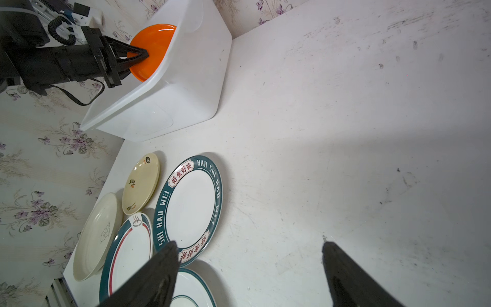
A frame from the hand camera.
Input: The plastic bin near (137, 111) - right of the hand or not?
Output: No.
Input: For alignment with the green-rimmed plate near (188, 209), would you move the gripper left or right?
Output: Left.
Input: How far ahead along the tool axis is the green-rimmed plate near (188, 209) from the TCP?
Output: Approximately 18.2 cm.
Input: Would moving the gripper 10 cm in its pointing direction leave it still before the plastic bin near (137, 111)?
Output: Yes.
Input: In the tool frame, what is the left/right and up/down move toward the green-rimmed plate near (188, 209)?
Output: 11.2 cm left and 14.6 cm down.
